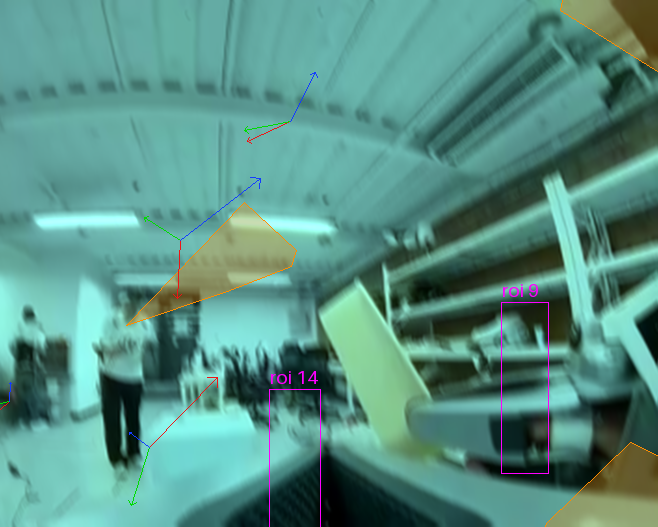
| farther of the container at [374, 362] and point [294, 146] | point [294, 146] |
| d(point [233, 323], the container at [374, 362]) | 5.86 meters |
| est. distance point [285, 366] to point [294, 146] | 3.52 meters |
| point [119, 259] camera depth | 4.79 meters |
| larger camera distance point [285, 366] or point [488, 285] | point [285, 366] |
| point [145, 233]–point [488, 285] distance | 4.63 meters |
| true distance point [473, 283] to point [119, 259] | 5.94 meters |
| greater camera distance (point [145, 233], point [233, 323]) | point [233, 323] |
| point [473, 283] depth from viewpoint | 2.77 meters |
